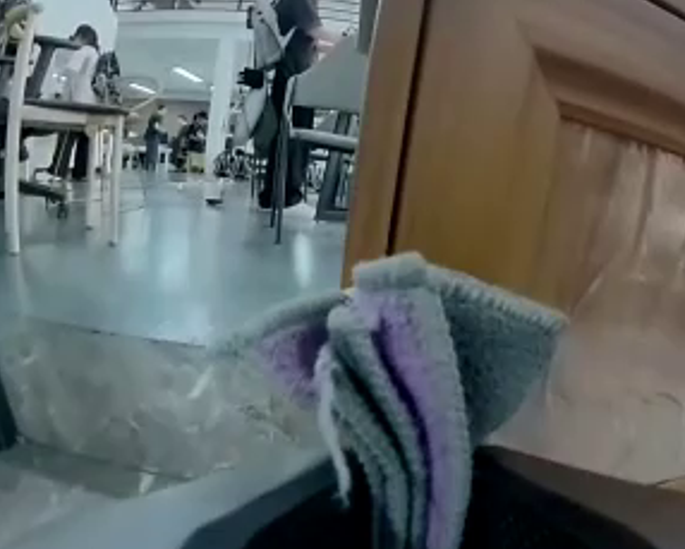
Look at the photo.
Input: How far does the camera sit from the spot at pixel (664, 348)? Answer in cm. Answer in a sentence.
Output: In this image, the depth of the spot at pixel (664, 348) is roughly 12.6 centimeters.
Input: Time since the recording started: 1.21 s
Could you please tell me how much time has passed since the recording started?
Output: 1.21 s
Input: Does the gap between the lens and the spot at pixel (370, 128) exceed 20 centimeters? (yes/no)
Output: No
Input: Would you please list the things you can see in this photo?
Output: A grey and purple cloth, a brown wooden panel, tables, chairs, people and a shiny floor.
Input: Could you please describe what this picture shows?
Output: A folded grey and purple cloth is held up close to the camera beside a wooden panelled surface, with a large room of tables, chairs and people in the background.
Input: Okay, the spot at pixel (681, 85) versus the spot at pixel (559, 444): which one's closer to the camera? Answer in a sentence.
Output: Of the spot at pixel (559, 444) and the spot at pixel (681, 85), the one nearer the lens is the spot at pixel (681, 85).
Input: Check: the cloth at (413, 387) nearer than 4 centimeters to camera? (yes/no)
Output: No
